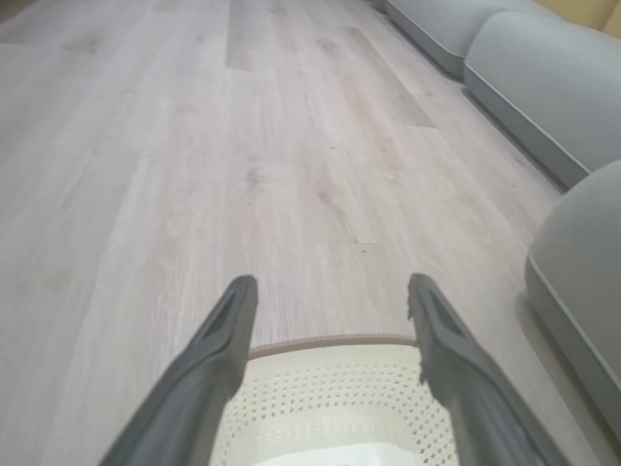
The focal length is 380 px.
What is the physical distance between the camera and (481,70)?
1550 millimetres

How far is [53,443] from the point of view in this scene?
0.47 metres

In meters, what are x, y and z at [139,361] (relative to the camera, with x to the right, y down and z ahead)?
(-0.249, 0.188, 0.568)

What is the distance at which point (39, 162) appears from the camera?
880mm

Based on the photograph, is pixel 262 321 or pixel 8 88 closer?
pixel 262 321

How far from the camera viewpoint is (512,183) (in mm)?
1141

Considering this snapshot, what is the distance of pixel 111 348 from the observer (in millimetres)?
578

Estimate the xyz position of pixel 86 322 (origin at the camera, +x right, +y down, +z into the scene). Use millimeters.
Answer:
(-342, 137, 604)

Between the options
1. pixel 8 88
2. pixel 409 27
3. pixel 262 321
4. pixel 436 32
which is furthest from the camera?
pixel 409 27

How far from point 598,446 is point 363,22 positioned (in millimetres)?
2556

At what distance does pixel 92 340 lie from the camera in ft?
1.91

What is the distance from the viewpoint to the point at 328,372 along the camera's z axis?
1.578ft

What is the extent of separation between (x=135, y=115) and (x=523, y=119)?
125.9cm

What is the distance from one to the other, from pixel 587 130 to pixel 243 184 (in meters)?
0.98

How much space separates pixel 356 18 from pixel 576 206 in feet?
7.80

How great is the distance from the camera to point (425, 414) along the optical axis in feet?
1.59

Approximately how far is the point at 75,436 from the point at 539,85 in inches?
59.37

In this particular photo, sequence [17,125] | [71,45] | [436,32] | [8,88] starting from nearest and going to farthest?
[17,125] → [8,88] → [71,45] → [436,32]

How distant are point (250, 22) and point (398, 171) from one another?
139.0 cm

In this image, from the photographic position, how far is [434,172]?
112.0 cm

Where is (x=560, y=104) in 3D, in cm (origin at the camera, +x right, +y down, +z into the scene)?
(78.5, -40.9, 112.7)

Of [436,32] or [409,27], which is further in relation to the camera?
[409,27]
